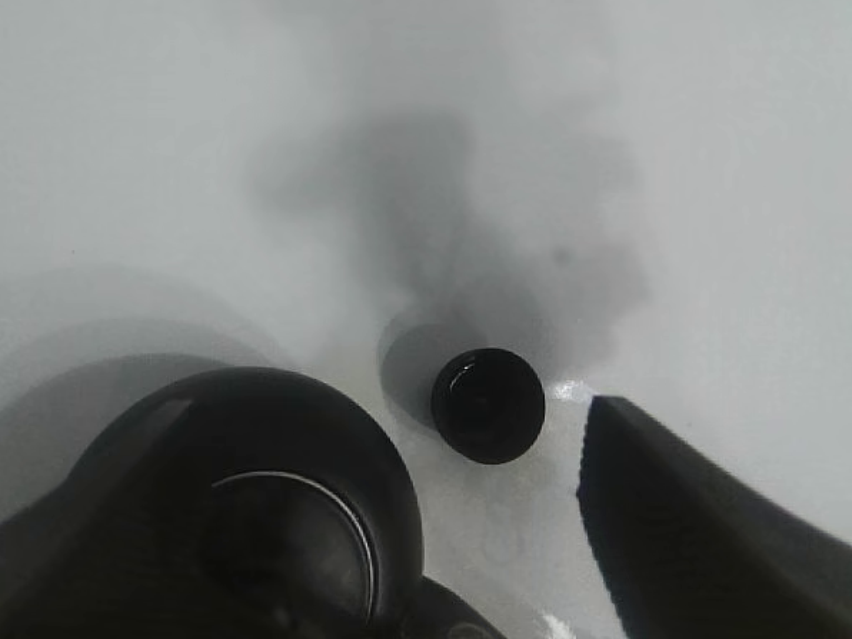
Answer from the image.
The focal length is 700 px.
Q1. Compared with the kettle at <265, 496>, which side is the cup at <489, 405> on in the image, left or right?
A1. right

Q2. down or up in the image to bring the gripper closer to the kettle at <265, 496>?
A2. down

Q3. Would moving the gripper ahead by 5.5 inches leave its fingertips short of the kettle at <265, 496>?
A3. no

